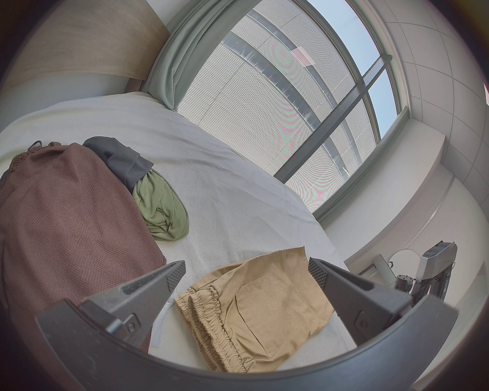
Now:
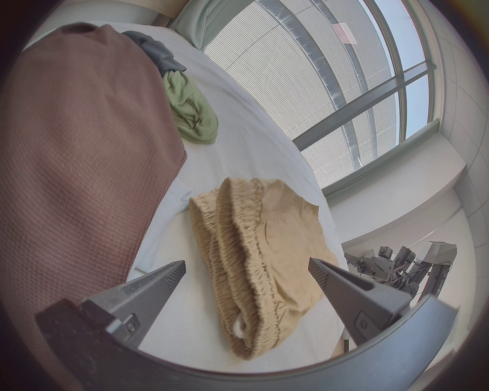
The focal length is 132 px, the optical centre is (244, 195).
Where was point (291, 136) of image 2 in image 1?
[274, 169]
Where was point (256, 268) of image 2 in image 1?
[219, 343]
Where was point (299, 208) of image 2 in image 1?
[279, 261]
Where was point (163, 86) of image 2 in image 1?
[135, 204]
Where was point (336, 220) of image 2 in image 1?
[336, 237]
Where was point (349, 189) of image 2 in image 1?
[341, 203]
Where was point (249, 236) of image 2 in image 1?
[212, 325]
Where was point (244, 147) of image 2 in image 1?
[218, 221]
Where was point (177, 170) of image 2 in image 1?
hidden
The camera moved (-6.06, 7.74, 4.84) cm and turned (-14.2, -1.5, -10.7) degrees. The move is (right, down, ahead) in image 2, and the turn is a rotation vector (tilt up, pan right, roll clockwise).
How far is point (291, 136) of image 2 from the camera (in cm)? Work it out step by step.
In image 1: (274, 169)
Lens distortion: too large to triangulate
Estimated depth: about 136.9 cm
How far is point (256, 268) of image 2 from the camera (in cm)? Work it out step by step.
In image 1: (219, 343)
Lens distortion: too large to triangulate
Estimated depth: about 8.6 cm
